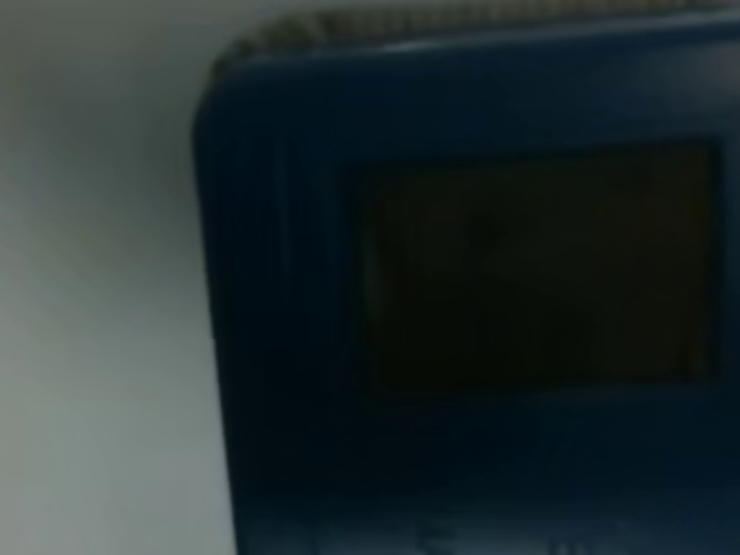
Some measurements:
**What's the depth to point (170, 520) (centimetres)? Round it. Don't use digits.**
Seventeen centimetres.

**Please determine whether point (52, 76) is closer to the camera than the eraser seen at (560, 437).**
No.

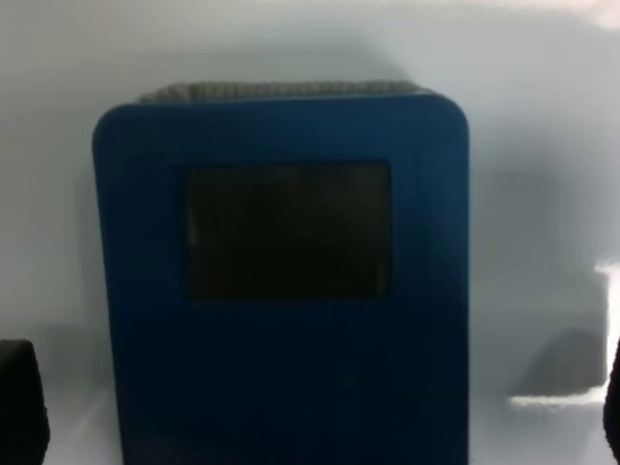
**What's the depth to point (43, 453) (centimetres)? Round it. Don't use digits.**
Ten centimetres.

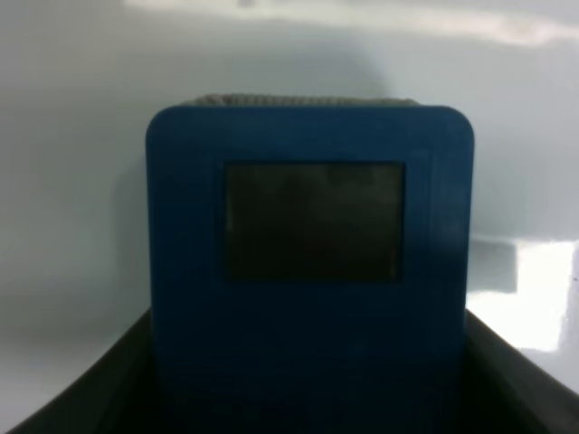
**What's the depth to point (290, 246) (centimetres)? Round it. Don't use digits.**
Ten centimetres.

